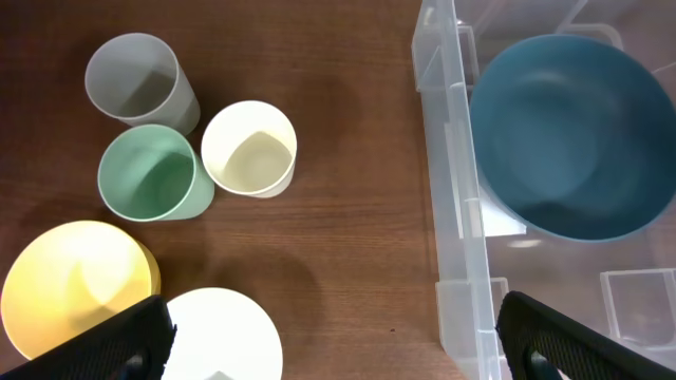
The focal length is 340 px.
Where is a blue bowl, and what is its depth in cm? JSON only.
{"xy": [566, 133], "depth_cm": 37.5}
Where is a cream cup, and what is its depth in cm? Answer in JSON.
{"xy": [250, 148], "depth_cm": 35.0}
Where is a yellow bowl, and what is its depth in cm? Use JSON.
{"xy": [73, 285], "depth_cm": 32.2}
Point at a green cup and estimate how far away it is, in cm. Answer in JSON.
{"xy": [153, 172], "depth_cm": 32.8}
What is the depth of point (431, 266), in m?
0.347
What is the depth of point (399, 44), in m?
0.393
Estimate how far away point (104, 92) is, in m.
0.294
